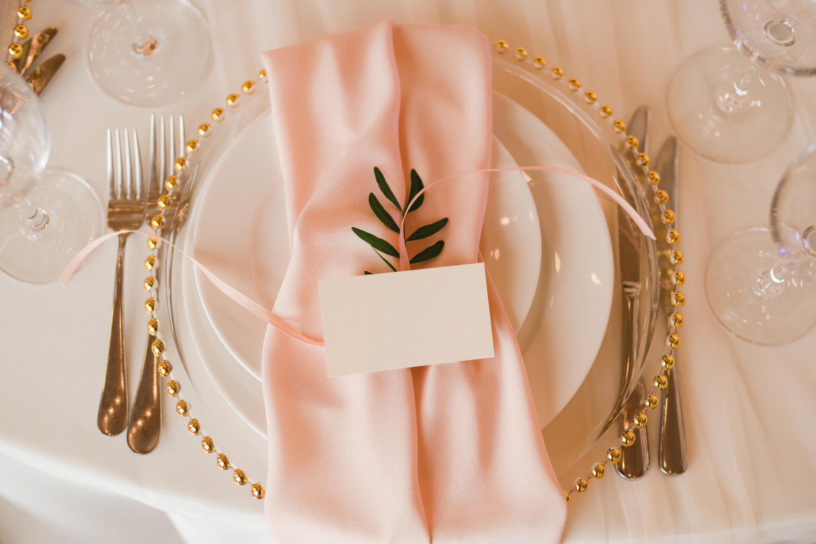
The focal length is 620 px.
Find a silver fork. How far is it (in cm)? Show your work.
Location: (149, 372)
Edge pixels: (142, 453), (164, 117)
Size in the image = sqrt((164 - 142)**2 + (453 - 117)**2) = 337 px
True size ~ 20.4 cm
Depth = focal length * true size / size in the image = 620 * 20.4 / 337 = 37.5 cm
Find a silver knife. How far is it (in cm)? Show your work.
Location: (632, 301)
Edge pixels: (632, 477), (638, 108)
Size in the image = sqrt((638 - 632)**2 + (477 - 108)**2) = 369 px
True size ~ 23.0 cm
Depth = focal length * true size / size in the image = 620 * 23.0 / 369 = 38.6 cm
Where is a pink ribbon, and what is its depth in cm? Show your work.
Location: (406, 264)
Edge pixels: (63, 284), (622, 199)
Size in the image = sqrt((622 - 63)**2 + (284 - 199)**2) = 565 px
True size ~ 31.8 cm
Depth = focal length * true size / size in the image = 620 * 31.8 / 565 = 34.9 cm
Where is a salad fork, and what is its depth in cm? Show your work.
Location: (121, 219)
Edge pixels: (111, 435), (126, 131)
Size in the image = sqrt((126 - 111)**2 + (435 - 131)**2) = 304 px
True size ~ 19.6 cm
Depth = focal length * true size / size in the image = 620 * 19.6 / 304 = 40.0 cm
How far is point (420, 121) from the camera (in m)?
0.39
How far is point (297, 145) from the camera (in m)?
0.38
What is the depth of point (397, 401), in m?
0.34
